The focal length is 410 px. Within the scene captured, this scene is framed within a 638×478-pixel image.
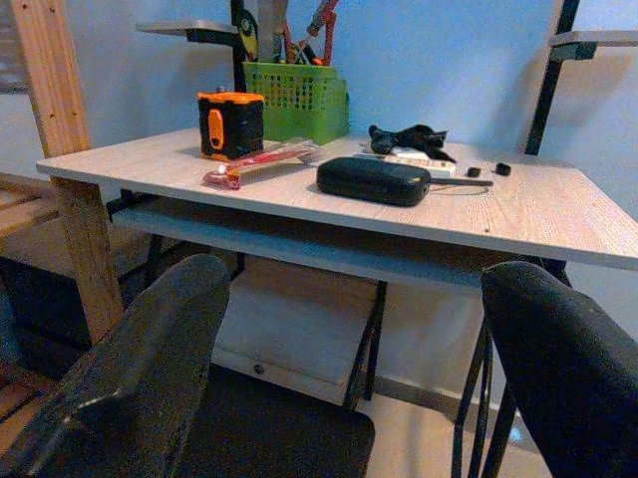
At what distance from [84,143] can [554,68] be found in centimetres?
77.1

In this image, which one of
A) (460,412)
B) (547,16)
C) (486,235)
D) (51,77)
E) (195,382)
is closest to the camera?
(195,382)

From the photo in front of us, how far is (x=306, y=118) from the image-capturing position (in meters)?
0.71

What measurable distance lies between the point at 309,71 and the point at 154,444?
0.69 meters

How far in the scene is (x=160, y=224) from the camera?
56.4 cm

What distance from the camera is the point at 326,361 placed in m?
0.69

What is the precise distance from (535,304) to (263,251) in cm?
44.6

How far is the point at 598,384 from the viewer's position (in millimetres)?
62

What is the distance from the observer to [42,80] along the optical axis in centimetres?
54.4

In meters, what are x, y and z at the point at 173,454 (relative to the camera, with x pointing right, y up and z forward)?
(-0.026, -0.038, 0.071)

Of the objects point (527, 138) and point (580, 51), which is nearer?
point (580, 51)

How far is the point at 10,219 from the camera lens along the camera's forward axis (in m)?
0.57

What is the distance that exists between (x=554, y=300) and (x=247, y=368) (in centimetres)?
68.7

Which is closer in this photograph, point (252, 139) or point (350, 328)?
point (252, 139)

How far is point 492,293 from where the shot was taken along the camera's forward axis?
0.314 feet

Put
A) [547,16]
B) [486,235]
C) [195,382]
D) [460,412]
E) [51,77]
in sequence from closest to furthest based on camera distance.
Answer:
[195,382] < [486,235] < [51,77] < [547,16] < [460,412]

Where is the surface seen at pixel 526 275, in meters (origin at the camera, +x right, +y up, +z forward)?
(0.045, -0.008, 0.088)

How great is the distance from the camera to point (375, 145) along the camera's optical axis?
0.65 meters

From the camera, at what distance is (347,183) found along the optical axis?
47.8 centimetres

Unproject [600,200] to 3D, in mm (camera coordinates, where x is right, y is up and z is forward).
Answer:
(356, 48, 517)

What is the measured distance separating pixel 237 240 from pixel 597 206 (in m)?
0.45
